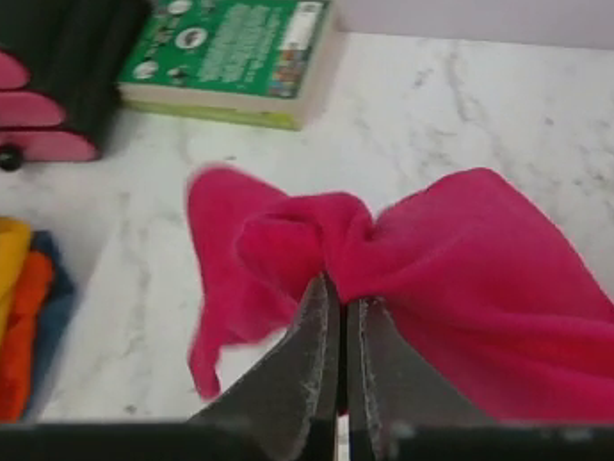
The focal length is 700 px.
A string stretched from point (x=552, y=32) to point (x=527, y=32) would measure 0.02 m.
Seen from the camera, point (x=549, y=88) lies at a depth of 0.63 m.
The distance from the camera to point (x=64, y=47) is 0.64 m.
The camera's distance to point (x=72, y=137) comes out to 0.69 m.
The depth of point (x=116, y=344) is 0.63 m.
Point (x=527, y=32) is at a depth of 0.65 m.
From point (x=549, y=88) to point (x=64, y=47) it is 0.45 m.
As far as I can tell, point (x=552, y=32) is 0.64 m from the camera.
